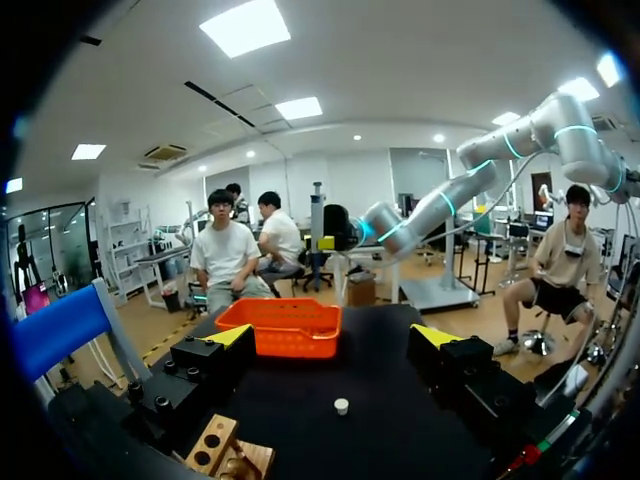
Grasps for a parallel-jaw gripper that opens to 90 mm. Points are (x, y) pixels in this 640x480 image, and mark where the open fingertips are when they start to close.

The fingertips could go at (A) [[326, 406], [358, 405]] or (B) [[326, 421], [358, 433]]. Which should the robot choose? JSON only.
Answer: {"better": "A", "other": "misses"}

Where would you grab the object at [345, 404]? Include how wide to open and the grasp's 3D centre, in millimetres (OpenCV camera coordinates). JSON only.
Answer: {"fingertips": [[329, 411], [354, 408]], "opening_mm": 41, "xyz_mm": [20, 262, 274]}

